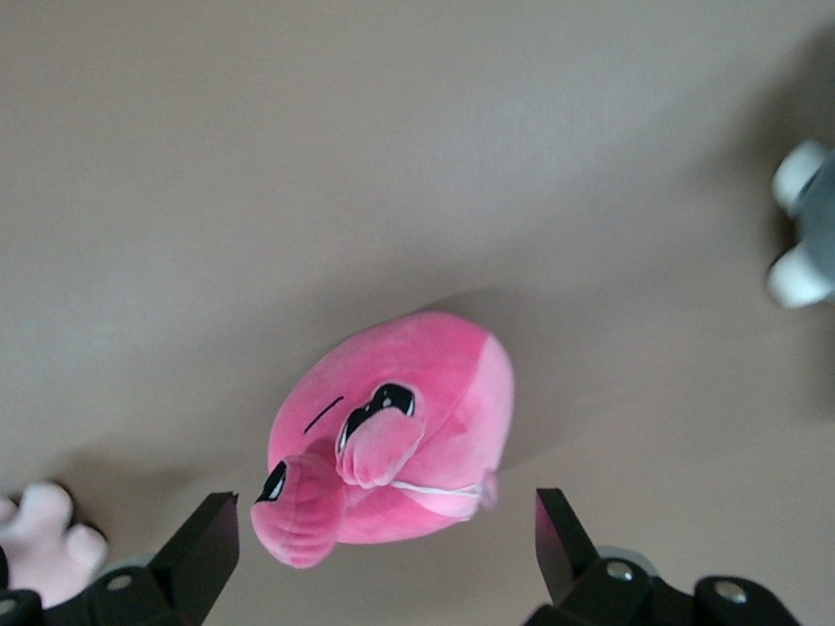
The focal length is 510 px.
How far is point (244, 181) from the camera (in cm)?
40.4
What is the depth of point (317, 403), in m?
0.308
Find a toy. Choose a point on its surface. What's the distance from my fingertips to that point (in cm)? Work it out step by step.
Where the fingertips would meet: pixel (387, 498), depth ≈ 16.4 cm
Toy: pixel (389, 433), depth ≈ 23.8 cm
Forward = object depth − fingertip depth = 23.8 − 16.4 = 7.4 cm
Right of the fingertips ≈ -0.4 cm
Down from the fingertips ≈ -0.4 cm
Distance = √(forward² + right² + down²) = √(7.4² + (-0.4)² + (-0.4)²) = 7.4 cm
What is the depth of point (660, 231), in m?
0.383
